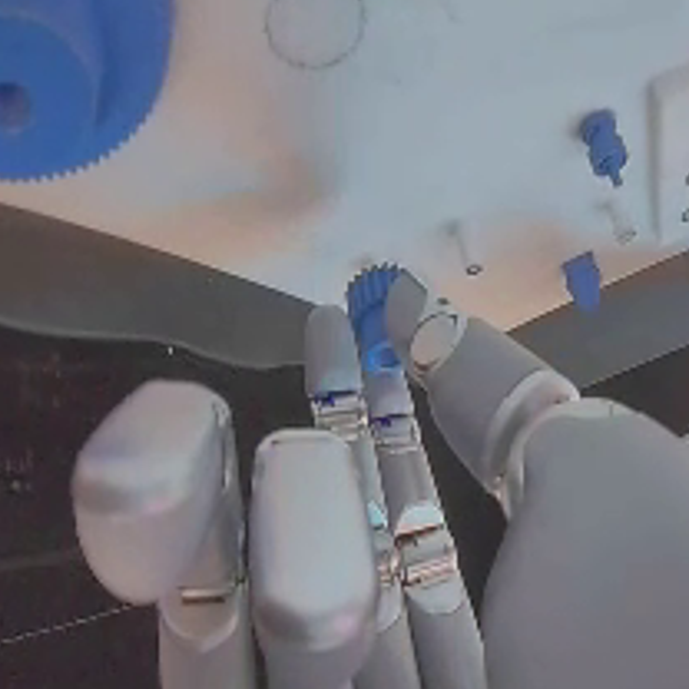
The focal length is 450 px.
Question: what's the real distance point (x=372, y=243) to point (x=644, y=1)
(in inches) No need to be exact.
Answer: 5 inches

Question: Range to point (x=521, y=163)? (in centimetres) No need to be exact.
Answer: 16 centimetres

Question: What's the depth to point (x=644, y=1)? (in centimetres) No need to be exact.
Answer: 9 centimetres

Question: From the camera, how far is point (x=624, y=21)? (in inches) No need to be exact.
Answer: 4 inches

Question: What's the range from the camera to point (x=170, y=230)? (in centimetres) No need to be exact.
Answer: 16 centimetres

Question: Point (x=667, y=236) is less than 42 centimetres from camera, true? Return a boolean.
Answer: True

